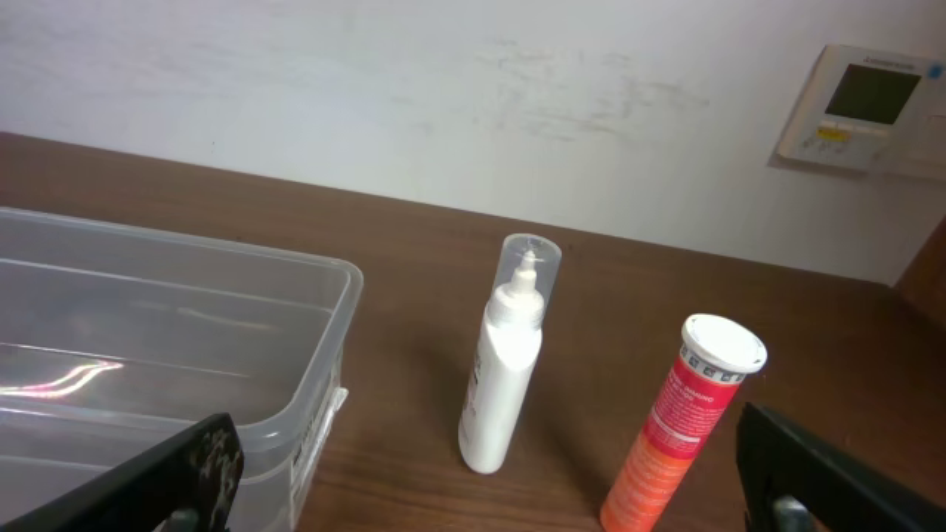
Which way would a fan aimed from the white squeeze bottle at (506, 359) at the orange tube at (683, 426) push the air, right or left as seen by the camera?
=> right
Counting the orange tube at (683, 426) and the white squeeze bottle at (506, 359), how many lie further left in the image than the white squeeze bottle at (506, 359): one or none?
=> none
